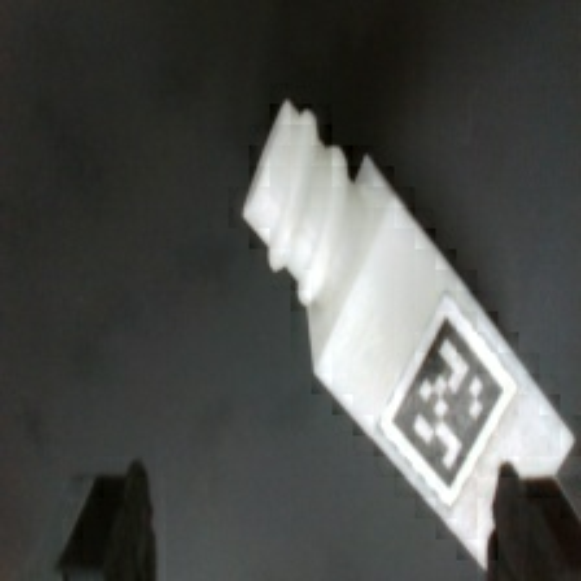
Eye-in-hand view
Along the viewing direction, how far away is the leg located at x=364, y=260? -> Measured from the camera, the leg located at x=364, y=260 is 3.7 inches away.
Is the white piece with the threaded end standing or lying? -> Lying
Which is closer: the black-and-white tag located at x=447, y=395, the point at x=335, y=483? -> From the camera's viewpoint, the closer of the black-and-white tag located at x=447, y=395 and the point at x=335, y=483 is the black-and-white tag located at x=447, y=395.
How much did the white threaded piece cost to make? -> The photo can't tell us what it cost to make.
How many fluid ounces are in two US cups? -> 16 fluid ounces
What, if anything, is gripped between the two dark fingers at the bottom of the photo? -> Nothing is gripped between them, though the right finger overlaps the end of the white piece in view.
